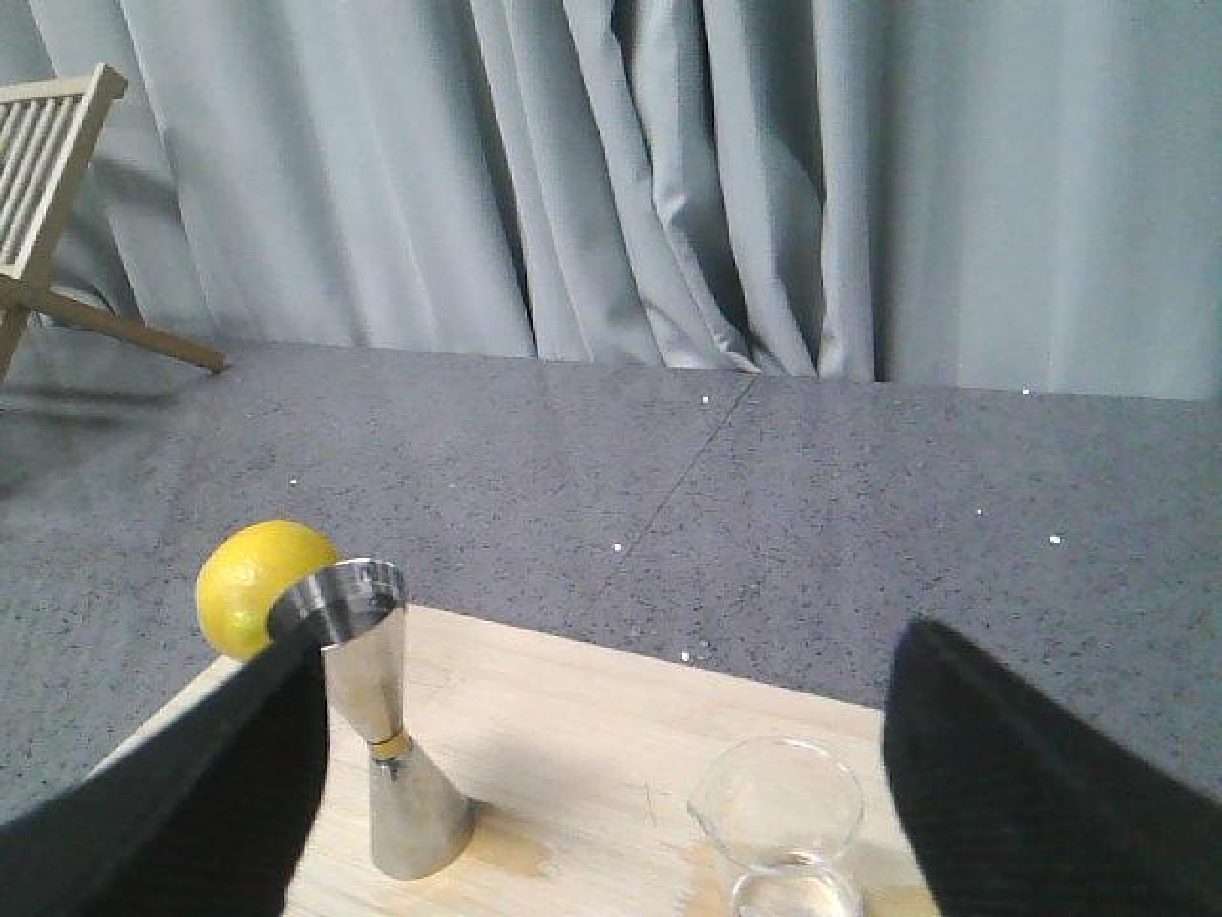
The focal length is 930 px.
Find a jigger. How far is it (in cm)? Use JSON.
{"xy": [354, 602], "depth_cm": 31.9}
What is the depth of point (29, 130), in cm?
78.8
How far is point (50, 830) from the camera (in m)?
0.072
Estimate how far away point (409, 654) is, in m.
0.461
